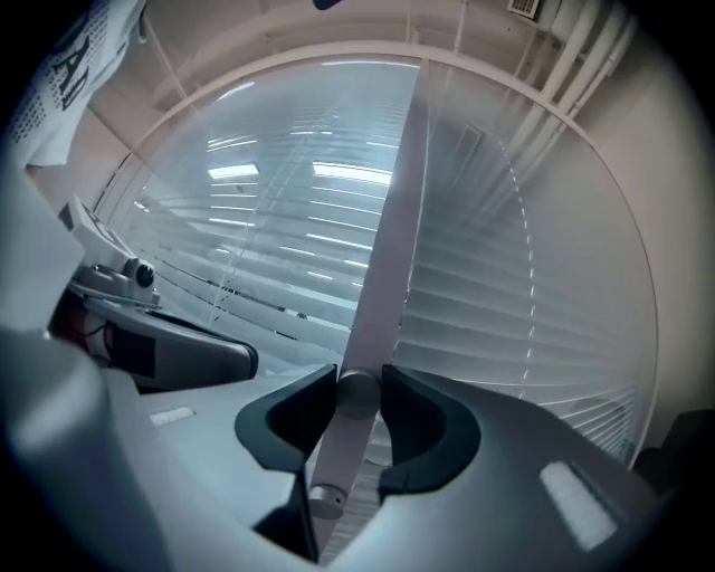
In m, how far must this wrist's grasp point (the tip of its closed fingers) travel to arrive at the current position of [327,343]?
0.064

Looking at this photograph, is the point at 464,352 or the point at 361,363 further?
the point at 464,352

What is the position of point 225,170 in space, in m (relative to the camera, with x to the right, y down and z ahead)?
(-0.295, -0.248, 0.271)

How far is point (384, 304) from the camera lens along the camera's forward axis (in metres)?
0.106

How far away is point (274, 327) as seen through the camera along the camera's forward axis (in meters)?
0.175

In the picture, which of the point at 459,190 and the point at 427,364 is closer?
the point at 427,364

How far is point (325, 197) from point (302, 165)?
0.095 metres

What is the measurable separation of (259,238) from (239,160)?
0.822 feet

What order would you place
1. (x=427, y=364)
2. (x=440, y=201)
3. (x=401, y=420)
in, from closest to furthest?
1. (x=401, y=420)
2. (x=427, y=364)
3. (x=440, y=201)

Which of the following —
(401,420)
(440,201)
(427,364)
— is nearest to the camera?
(401,420)

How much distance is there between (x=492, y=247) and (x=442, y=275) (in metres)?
0.082

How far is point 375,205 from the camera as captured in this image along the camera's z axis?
0.207 meters

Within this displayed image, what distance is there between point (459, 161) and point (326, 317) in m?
0.306

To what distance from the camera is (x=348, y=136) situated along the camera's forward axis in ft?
0.844

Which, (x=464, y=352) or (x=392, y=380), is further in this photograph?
(x=464, y=352)

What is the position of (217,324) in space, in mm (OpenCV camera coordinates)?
(-187, 55, 181)

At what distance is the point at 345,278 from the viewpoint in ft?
0.600

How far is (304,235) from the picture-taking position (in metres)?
0.203

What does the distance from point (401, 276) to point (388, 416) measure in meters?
0.088

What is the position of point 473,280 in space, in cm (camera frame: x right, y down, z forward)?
(12.3, -0.2, 16.2)

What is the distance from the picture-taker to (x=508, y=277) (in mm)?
159

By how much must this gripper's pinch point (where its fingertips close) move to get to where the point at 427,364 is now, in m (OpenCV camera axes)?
(0.071, 0.023, 0.036)

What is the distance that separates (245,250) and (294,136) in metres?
0.273

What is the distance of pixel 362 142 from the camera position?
248mm

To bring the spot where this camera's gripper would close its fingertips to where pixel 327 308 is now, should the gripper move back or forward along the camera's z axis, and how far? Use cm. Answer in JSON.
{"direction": "forward", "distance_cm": 6.9}

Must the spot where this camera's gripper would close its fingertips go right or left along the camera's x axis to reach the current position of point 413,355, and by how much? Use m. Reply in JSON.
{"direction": "right", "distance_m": 0.058}

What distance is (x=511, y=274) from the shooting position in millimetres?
160
